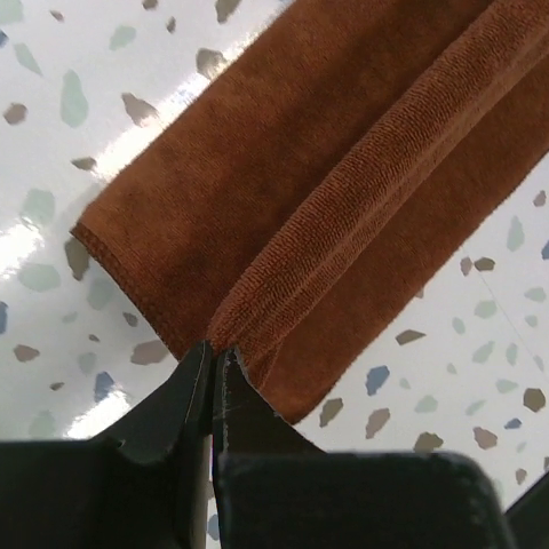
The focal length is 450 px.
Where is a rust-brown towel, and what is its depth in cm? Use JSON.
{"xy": [261, 195], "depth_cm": 20.9}
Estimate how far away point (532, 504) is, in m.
0.290
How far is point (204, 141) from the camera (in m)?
0.207
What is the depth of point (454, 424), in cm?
26.9
